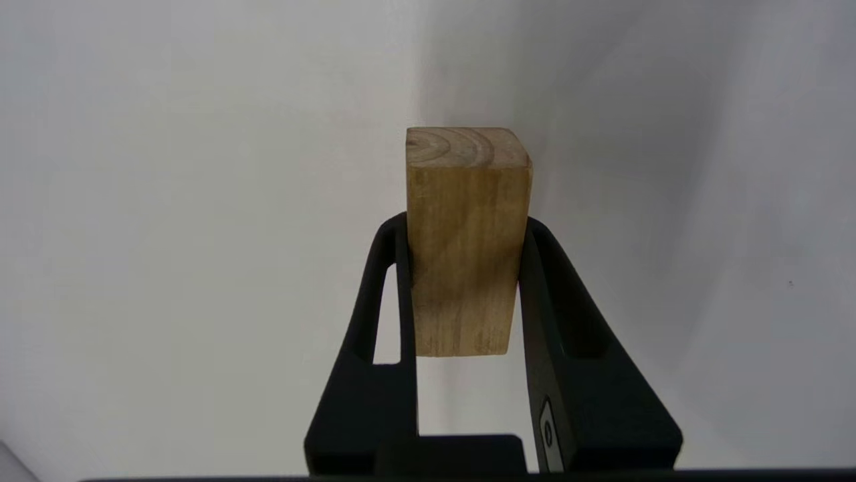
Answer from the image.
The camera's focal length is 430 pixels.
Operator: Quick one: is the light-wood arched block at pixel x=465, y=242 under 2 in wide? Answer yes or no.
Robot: Yes.
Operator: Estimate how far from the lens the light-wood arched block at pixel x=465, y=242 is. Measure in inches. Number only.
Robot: 4.2
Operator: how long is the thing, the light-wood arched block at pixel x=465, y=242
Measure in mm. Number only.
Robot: 65
